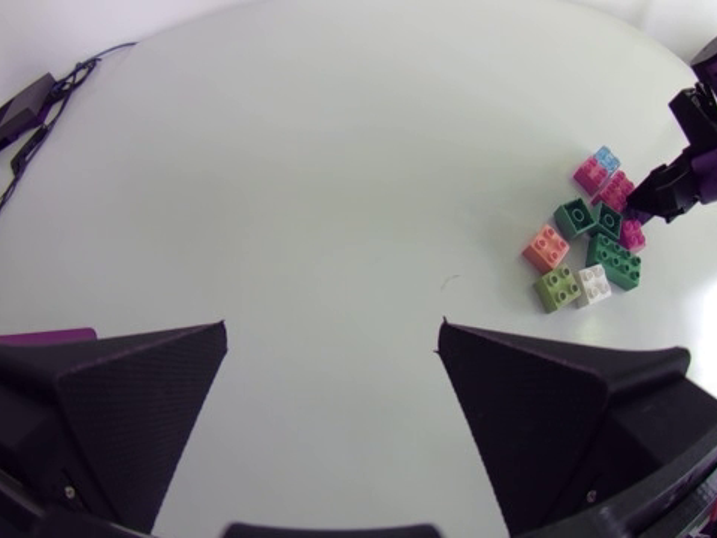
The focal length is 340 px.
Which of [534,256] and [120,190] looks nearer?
[534,256]

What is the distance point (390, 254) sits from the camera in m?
0.288

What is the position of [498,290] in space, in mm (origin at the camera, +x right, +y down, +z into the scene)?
(120, 20, 274)

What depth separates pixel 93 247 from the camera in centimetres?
30.0

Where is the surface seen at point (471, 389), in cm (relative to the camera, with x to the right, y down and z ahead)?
(3.4, 3.6, 9.4)

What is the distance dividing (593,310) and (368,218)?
0.768 feet

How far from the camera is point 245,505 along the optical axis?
21.8 cm

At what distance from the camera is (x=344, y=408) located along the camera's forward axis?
0.247m

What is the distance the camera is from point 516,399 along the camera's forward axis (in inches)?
2.85

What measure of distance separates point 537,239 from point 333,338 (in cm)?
19.3

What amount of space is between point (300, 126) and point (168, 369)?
32.2 cm

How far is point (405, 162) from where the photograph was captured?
319 millimetres

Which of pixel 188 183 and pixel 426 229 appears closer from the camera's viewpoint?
pixel 426 229

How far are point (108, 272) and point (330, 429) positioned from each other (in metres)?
0.274

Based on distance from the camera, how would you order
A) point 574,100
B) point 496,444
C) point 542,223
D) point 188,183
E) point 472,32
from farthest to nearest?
point 472,32 → point 574,100 → point 188,183 → point 542,223 → point 496,444

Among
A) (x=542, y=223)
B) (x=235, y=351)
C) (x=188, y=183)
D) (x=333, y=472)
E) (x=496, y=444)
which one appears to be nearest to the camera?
(x=496, y=444)

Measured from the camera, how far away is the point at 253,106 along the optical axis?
13.98 inches

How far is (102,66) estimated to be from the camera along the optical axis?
436 millimetres

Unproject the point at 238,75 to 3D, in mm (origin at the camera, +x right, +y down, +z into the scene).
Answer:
(-157, -256, 379)

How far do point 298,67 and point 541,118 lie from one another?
0.314 meters

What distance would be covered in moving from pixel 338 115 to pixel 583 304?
0.313 m

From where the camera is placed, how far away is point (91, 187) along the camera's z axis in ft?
1.079
